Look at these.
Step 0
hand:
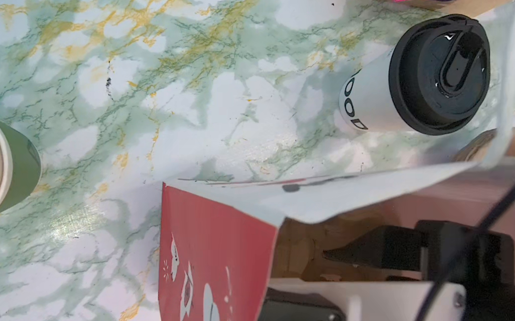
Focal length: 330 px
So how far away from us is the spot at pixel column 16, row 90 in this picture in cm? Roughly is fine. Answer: about 29 centimeters
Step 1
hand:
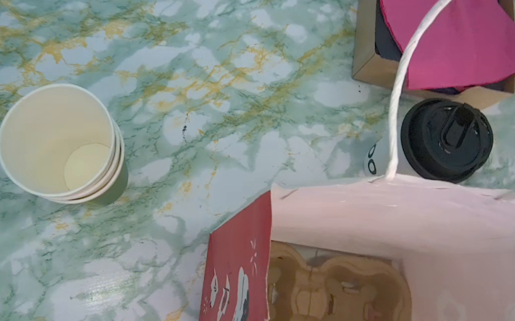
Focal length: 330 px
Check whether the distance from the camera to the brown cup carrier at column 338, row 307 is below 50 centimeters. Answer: yes
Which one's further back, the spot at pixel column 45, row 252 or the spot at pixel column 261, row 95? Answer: the spot at pixel column 261, row 95
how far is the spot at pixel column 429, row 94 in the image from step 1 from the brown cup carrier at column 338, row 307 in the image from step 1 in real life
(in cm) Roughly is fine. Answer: about 31 centimeters
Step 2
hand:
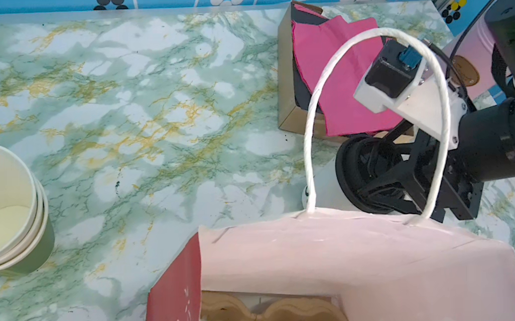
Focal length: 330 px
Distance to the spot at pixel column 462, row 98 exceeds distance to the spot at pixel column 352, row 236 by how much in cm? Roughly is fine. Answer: about 11 centimeters
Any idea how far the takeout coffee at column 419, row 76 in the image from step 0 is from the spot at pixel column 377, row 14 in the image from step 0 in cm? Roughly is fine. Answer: about 17 centimeters
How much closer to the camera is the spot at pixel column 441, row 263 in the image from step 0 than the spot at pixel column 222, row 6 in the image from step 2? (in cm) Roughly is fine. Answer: 47 centimeters
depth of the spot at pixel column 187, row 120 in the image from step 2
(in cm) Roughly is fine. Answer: about 48 centimeters
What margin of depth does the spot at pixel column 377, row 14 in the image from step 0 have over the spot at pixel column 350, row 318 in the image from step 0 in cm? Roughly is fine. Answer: about 28 centimeters
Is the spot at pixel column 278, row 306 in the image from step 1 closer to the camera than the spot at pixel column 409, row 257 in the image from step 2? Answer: no
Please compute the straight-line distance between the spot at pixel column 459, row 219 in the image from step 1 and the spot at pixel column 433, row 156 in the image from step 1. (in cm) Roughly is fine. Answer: about 13 centimeters
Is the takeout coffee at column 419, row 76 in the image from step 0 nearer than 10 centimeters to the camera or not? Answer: no
